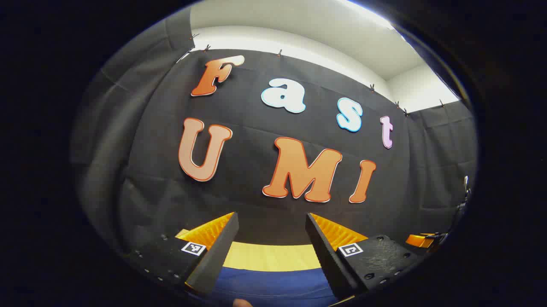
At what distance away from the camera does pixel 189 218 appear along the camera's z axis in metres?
0.56

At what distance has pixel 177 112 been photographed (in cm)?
56.6

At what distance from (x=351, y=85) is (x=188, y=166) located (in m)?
1.01

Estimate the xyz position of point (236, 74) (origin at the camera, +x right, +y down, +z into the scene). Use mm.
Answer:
(-186, -476, 576)

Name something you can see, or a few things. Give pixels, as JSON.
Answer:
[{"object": "jeans", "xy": [273, 285]}]

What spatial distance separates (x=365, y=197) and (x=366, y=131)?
401mm

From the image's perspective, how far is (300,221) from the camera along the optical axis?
0.59 m

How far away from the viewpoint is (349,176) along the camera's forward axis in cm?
57.1

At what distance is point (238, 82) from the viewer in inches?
22.75

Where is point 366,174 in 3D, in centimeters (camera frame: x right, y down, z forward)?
(47.9, 10.8, 57.3)

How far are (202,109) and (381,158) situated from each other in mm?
984

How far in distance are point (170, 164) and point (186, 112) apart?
12.29 inches

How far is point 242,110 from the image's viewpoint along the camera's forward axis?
57.8 cm

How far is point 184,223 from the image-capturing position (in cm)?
56.0

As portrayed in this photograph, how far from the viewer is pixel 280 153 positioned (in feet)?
1.91
